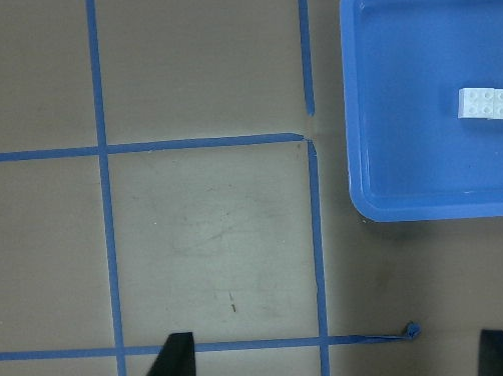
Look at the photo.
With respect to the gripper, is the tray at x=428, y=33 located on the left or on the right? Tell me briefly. The tray? right.
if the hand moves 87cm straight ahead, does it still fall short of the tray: No
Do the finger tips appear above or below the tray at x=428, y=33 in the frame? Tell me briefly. The finger tips appear below the tray at x=428, y=33 in the frame.
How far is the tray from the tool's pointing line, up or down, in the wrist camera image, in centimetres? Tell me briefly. Approximately 16.8cm up.
